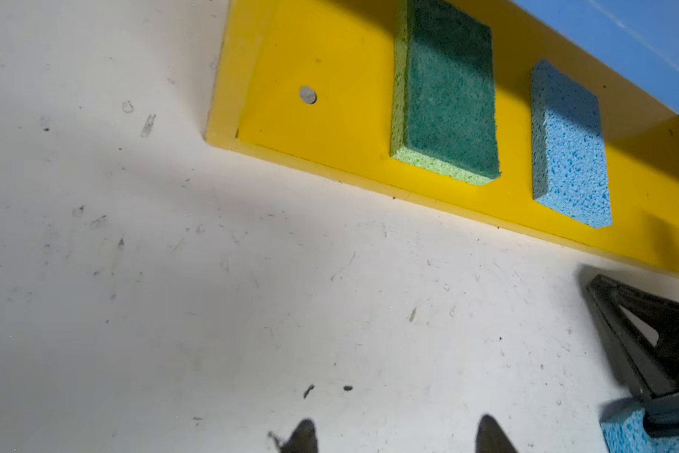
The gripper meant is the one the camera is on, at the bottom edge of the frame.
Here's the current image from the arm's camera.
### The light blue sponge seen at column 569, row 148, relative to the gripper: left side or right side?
Right, judging by the image.

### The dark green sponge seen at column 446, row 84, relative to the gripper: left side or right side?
Right, judging by the image.

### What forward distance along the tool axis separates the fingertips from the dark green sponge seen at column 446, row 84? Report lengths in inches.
About 7.2 in, forward only.

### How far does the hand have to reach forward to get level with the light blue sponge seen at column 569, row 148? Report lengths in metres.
The light blue sponge seen at column 569, row 148: 0.225 m.

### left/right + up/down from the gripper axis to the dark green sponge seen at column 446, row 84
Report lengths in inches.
Move the gripper 1.4 in right and 2.1 in up.

